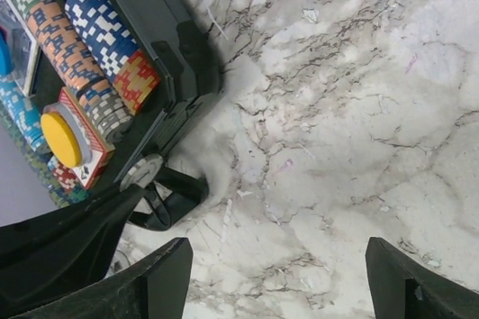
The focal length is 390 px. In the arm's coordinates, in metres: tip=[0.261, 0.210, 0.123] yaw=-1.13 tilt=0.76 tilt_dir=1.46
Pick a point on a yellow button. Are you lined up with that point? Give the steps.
Yellow button: at (57, 131)
Spot straight below the gripper: (405, 156)
Error right in the picture ≈ -0.272 m
Error up in the picture ≈ -0.019 m (as if seen from straight overhead; perspective puts the point's pixel above the landing spot)
Picture right, in the arm's axes = (cos(yaw), sin(yaw)) = (cos(-1.13), sin(-1.13)) = (0.427, -0.904)
Picture up, in the arm's axes = (-sin(yaw), cos(yaw)) = (0.904, 0.427)
Move = error right × picture right + error up × picture up = -0.272 × (0.427, -0.904) + (-0.019) × (0.904, 0.427) = (-0.133, 0.238) m
Target = tip + move = (0.261, 0.210) + (-0.133, 0.238) = (0.128, 0.448) m
Distance to move = √((-0.133)² + 0.238²) = 0.273 m
Lined up (within 0.02 m)? 0.273 ≥ 0.02, so no
